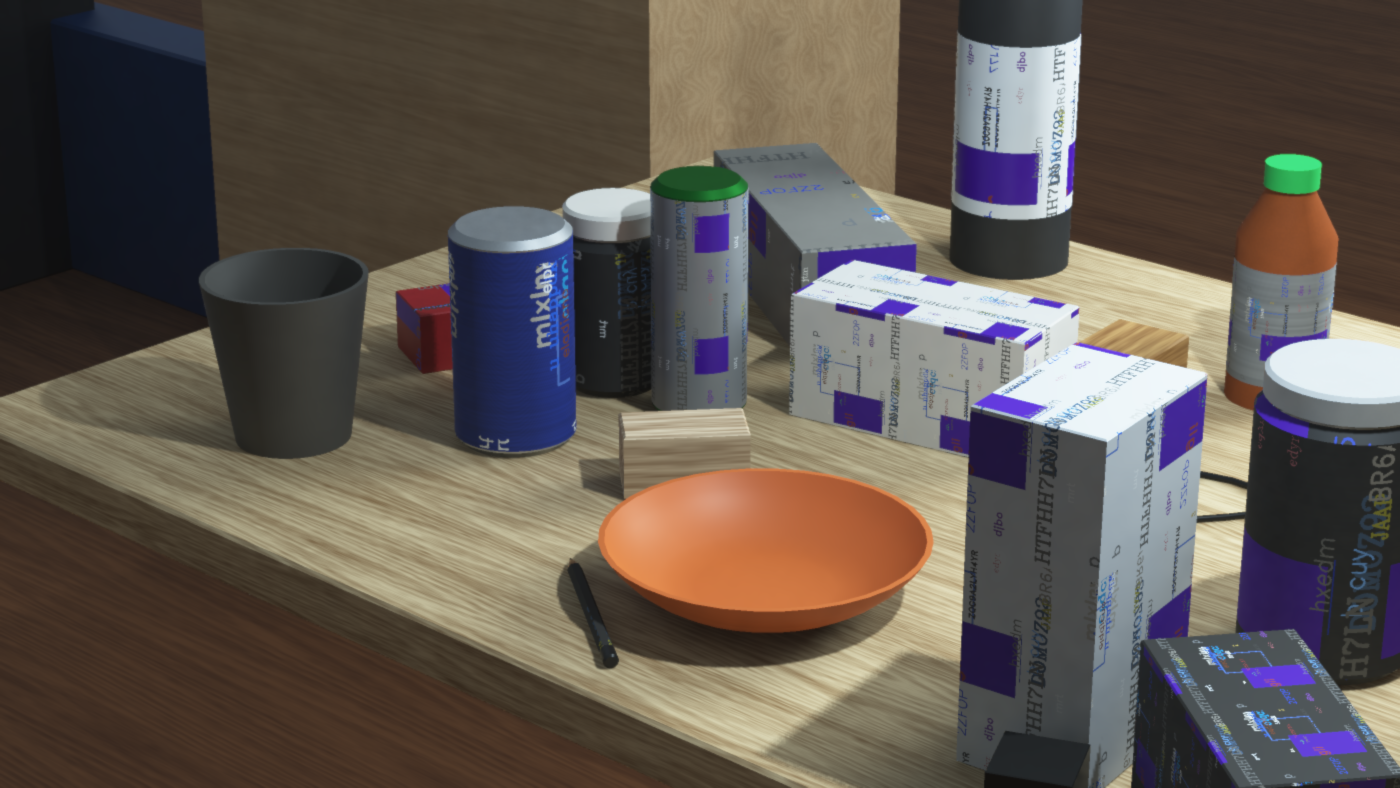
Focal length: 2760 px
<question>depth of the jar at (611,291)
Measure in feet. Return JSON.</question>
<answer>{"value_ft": 5.0}</answer>
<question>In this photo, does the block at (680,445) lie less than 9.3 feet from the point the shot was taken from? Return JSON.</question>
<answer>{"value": true}</answer>
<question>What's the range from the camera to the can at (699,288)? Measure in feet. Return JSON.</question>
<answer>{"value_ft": 4.9}</answer>
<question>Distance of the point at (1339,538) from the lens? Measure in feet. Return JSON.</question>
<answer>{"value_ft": 4.0}</answer>
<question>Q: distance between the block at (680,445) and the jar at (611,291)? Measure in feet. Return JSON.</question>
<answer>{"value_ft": 0.5}</answer>
